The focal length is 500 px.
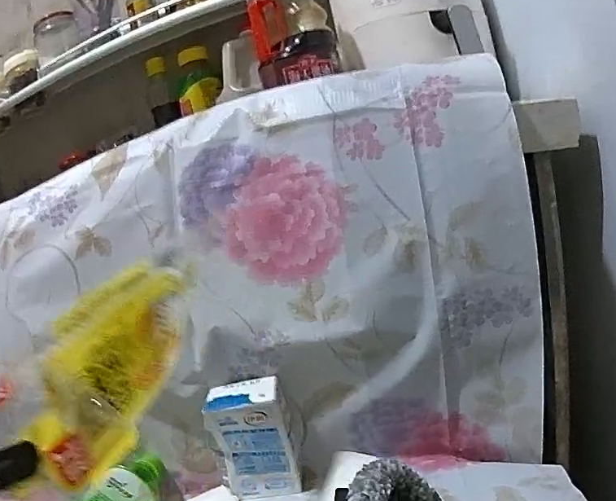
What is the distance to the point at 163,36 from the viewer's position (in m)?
0.816

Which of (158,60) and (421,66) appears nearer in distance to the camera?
(421,66)

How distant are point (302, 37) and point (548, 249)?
1.338 ft

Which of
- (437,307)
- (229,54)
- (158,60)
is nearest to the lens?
(437,307)

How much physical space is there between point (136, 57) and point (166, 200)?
0.579 m

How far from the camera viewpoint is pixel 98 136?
926mm

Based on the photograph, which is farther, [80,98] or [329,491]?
[80,98]

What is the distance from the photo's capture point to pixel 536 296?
37.6 cm

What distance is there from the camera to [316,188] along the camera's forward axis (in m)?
0.424

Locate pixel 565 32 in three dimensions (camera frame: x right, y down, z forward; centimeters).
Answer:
(26.6, -26.0, 46.8)

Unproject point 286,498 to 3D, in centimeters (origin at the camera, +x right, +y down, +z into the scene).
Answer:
(-2.3, 22.1, 41.2)

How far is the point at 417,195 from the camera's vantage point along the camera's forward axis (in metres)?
0.398

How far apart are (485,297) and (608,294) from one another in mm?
225

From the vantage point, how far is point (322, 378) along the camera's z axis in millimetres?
426

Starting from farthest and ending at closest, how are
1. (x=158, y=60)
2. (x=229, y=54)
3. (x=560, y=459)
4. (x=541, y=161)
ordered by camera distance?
(x=158, y=60), (x=229, y=54), (x=560, y=459), (x=541, y=161)

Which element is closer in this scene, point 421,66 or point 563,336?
point 421,66

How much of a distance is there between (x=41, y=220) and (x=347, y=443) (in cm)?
38.2

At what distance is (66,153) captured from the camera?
944 mm

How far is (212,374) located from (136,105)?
660 mm

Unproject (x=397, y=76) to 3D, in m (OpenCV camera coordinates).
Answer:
(0.074, -0.158, 0.424)

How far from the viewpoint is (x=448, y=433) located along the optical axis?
41.6 cm

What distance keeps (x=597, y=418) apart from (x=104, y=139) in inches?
37.66

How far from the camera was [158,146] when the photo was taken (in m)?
0.465
